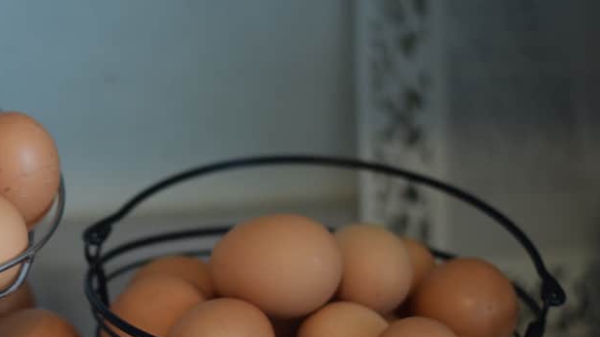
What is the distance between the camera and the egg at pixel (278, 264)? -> 710mm
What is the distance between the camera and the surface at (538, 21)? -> 954mm
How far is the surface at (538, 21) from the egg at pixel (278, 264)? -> 339mm
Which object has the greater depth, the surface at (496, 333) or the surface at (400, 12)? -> the surface at (400, 12)
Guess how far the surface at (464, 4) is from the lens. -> 947mm
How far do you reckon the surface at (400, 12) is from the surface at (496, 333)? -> 271mm
